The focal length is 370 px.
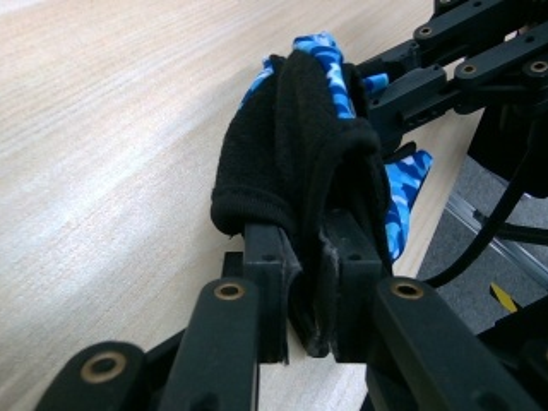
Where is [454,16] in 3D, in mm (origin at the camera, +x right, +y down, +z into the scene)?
(78, -82, 162)

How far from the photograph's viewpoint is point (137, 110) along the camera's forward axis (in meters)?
0.145

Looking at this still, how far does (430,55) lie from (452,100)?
0.032 metres

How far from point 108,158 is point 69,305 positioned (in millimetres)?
52

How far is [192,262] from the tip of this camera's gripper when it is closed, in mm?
39

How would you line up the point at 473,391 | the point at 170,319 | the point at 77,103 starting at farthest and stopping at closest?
the point at 77,103 → the point at 170,319 → the point at 473,391

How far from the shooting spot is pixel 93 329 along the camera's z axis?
10.4cm

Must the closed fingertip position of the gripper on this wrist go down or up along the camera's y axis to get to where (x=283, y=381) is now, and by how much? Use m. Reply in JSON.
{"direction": "down", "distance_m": 0.049}

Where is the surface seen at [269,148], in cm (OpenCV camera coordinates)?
(-0.1, -1.5, 9.9)

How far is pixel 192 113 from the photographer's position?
15.5 cm

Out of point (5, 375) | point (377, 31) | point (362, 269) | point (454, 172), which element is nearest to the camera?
point (362, 269)

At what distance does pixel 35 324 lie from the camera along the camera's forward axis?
0.325 feet

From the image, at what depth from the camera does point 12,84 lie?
128 mm

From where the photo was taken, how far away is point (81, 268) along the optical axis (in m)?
0.110

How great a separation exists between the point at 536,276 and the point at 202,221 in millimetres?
1571

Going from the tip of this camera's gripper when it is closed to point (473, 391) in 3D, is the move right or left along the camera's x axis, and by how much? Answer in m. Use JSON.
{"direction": "right", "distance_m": 0.018}

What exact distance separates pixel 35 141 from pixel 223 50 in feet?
0.321

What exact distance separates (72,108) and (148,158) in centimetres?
3.3

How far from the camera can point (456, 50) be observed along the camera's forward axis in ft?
0.543

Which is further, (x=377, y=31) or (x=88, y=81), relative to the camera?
(x=377, y=31)

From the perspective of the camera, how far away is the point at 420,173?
147 millimetres

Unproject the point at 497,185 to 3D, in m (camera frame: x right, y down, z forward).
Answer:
(0.909, -0.080, 1.526)

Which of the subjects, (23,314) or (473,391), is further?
(23,314)

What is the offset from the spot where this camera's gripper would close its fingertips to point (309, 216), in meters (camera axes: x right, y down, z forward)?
(0.001, -0.005, -0.027)

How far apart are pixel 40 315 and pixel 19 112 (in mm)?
71

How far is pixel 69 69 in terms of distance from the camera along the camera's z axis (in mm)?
141

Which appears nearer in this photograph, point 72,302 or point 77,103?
point 72,302
